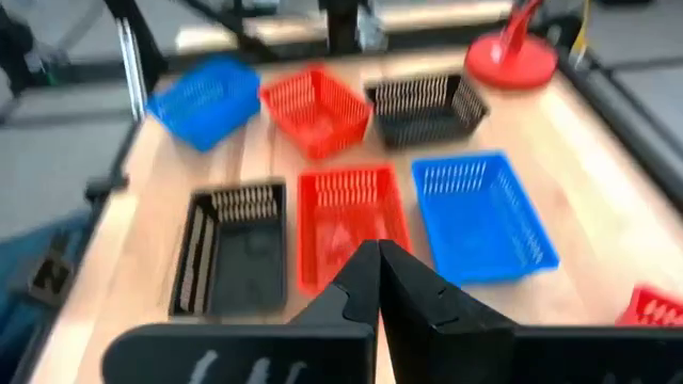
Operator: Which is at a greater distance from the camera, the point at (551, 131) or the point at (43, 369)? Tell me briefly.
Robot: The point at (551, 131), it's more distant.
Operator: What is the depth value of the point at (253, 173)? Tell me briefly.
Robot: Close to 48.8 centimeters.
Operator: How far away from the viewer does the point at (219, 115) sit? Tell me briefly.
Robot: The depth is 49.9 centimeters.
